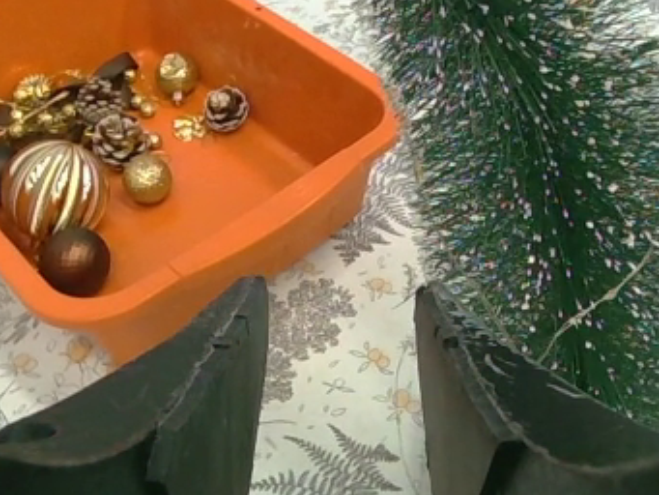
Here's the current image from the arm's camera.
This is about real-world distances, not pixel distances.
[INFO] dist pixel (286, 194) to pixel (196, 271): 7.6 cm
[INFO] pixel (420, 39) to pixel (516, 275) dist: 8.5 cm
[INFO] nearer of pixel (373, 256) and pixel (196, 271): Pixel (196, 271)
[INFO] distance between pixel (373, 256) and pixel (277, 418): 14.8 cm
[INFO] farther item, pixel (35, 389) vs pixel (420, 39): Pixel (35, 389)
